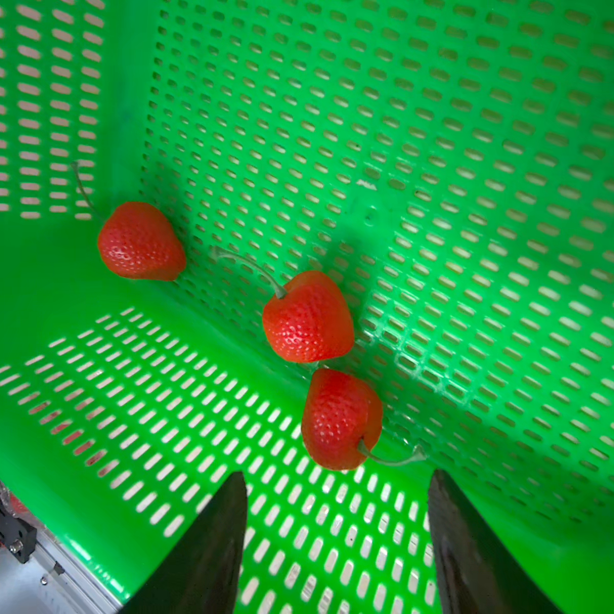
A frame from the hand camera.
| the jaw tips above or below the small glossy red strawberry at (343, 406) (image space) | Below. |
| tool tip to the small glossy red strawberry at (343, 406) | 0.06 metres. |
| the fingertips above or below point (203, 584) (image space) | Above. |
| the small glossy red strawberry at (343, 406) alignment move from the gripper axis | 0.01 metres right, 0.02 metres down. |
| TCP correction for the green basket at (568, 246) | 0.09 metres right, 0.05 metres up. |
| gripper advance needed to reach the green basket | 0.06 metres. |
